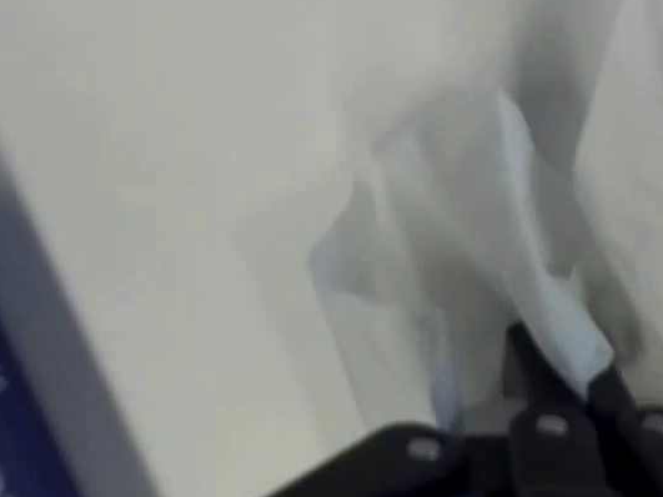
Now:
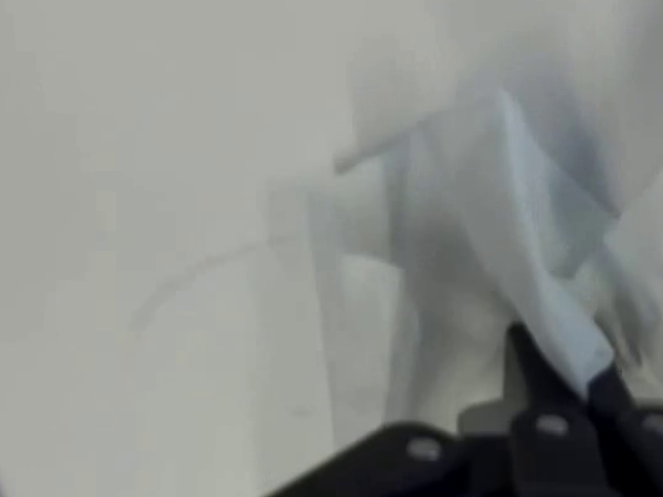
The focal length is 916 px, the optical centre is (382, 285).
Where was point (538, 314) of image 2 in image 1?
moved
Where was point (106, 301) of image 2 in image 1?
[179, 98]
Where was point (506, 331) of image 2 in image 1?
moved
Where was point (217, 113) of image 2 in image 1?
out of view
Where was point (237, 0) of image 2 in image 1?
out of view
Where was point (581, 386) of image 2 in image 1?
on the gripper
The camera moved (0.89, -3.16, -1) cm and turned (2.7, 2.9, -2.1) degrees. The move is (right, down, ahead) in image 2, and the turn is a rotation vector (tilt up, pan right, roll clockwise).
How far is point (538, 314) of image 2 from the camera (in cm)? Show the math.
In image 1: it moved, so can't triangulate
Depth ≈ 15.4 cm
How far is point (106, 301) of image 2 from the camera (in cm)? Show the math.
In image 1: (179, 98)
Lens distortion: small
Corrected for the turn = (179, 98) rotated by (-2.7, -2.9, 2.1) degrees = (138, 132)
Shift in y = 132 - 301 = -169 px
Pixels from centre = 132 - 285 = -153 px
Depth = (focal length * move down - pixels from centre * move ahead) / shift = (916 * (-3.16) - (-153) * (-1)) / (-169) = (-2894.56 - 153) / (-169) = -3047.56 / (-169) = 18.0 cm
